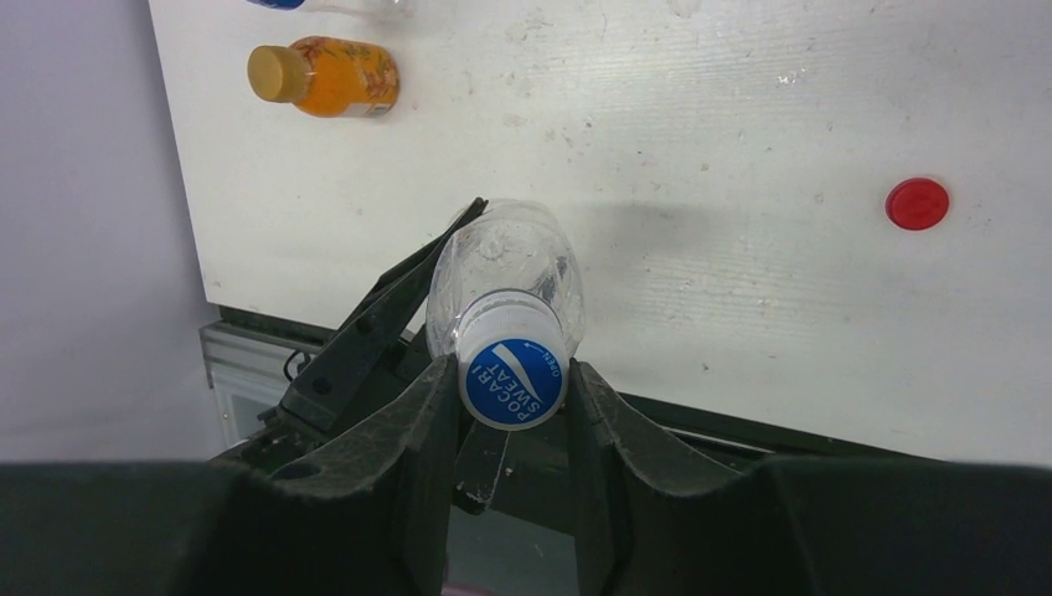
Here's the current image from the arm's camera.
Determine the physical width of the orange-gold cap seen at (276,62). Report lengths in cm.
4.3 cm
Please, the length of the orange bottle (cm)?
12.3 cm
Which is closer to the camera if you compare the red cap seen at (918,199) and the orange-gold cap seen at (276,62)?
the red cap
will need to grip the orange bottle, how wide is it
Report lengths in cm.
5.9 cm
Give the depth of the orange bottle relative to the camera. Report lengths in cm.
42.1 cm
